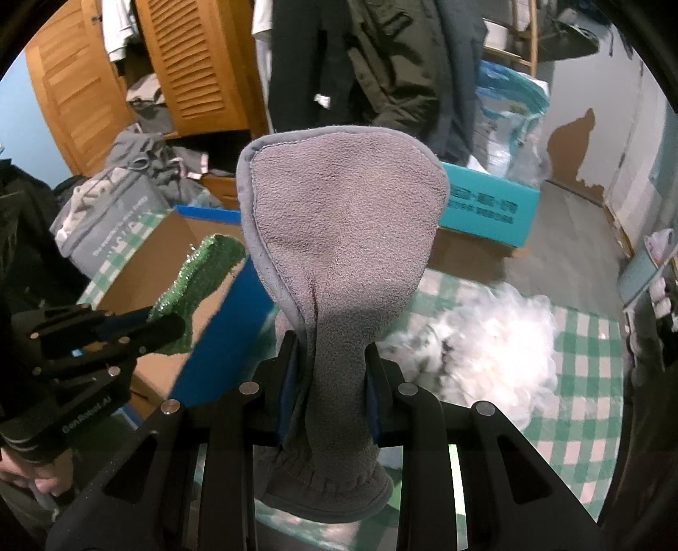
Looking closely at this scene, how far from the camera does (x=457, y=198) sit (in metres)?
0.46

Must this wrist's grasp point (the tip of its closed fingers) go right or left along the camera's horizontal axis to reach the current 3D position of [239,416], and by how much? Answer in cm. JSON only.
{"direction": "left", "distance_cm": 2.6}

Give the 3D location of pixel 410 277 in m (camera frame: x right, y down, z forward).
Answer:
(0.032, 0.001, 0.098)

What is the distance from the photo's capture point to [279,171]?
0.11 m

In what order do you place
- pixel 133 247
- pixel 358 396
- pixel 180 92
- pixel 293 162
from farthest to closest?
pixel 180 92
pixel 133 247
pixel 293 162
pixel 358 396

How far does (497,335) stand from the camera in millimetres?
211

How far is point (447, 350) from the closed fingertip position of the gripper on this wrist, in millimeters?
216

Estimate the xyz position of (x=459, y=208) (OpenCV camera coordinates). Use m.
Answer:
(0.263, -0.131, 0.464)

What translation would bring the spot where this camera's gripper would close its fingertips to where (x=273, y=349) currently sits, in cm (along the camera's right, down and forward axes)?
(-7.3, 6.2, 19.9)

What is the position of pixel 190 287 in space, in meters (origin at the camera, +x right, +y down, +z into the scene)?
(-0.088, 0.008, 0.152)

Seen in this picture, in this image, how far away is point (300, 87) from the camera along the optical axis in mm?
470

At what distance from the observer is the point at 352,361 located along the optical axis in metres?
0.10

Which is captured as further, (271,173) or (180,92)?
(180,92)

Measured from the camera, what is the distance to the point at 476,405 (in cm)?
6.5

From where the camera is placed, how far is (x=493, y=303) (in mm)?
258

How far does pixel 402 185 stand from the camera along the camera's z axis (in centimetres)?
10.2

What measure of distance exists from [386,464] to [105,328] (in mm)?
298

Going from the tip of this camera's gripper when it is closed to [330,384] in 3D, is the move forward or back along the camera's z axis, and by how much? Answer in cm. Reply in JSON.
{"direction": "back", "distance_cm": 3.3}

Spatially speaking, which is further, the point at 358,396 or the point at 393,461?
the point at 393,461

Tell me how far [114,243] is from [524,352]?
853 mm

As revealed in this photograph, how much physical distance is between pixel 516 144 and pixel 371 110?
33.4 centimetres

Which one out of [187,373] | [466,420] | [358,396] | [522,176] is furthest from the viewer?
[522,176]

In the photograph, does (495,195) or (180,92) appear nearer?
(495,195)

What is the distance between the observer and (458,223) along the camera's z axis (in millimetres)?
481

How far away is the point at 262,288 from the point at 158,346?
8.24 inches

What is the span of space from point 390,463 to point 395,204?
0.28 m

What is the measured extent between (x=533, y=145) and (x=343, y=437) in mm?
544
